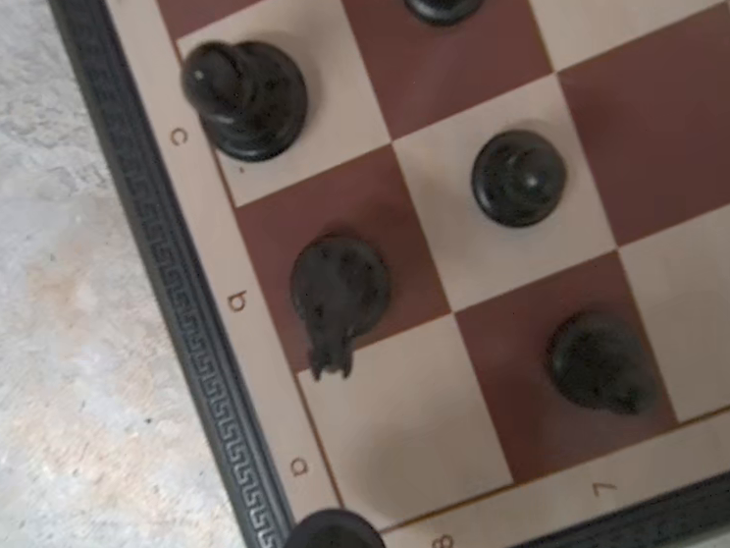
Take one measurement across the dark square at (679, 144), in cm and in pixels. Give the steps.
True size ~ 3.1 cm
Edges: (639, 38), (705, 211)
Size in pixels = sqrt((705 - 639)**2 + (211 - 38)**2) = 185 px
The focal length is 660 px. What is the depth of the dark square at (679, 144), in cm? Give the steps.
Distance = focal length * true size / size in pixels = 660 * 3.1 / 185 = 11.1 cm
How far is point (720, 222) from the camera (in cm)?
11.6
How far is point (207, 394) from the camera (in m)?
0.126
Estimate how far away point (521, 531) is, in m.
0.122
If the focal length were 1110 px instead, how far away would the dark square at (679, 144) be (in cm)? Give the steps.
Distance = focal length * true size / size in pixels = 1110 * 3.1 / 185 = 18.6 cm
